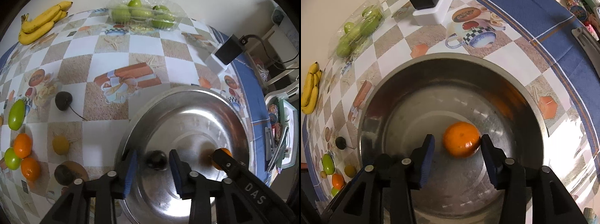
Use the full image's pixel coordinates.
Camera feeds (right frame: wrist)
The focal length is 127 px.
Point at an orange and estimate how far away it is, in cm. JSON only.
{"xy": [461, 139], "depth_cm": 11.2}
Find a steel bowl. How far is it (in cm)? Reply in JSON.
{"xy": [449, 58], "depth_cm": 13.2}
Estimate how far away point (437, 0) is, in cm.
15.5
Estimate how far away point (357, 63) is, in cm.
21.0
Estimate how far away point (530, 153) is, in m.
0.112
